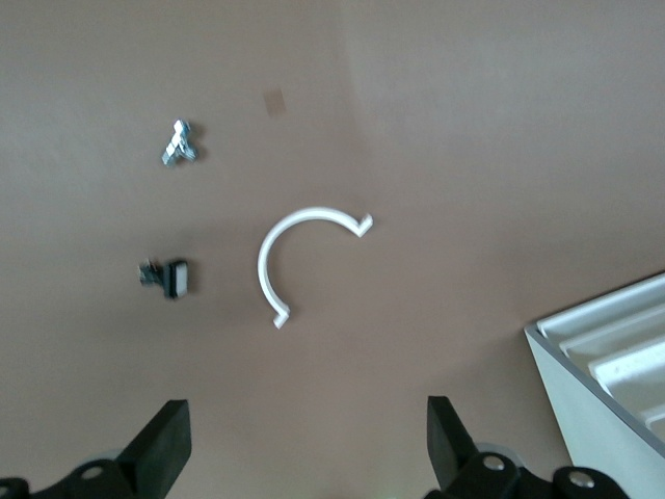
Ignoring sideways offset, the white curved clip located at (317, 212) is ahead of the fingertips along the gripper's axis by 378 millimeters.
Viewed through the wrist-mounted camera, the white curved clip located at (317, 212) is displaced vertically from the gripper's boresight by 84 millimeters up.
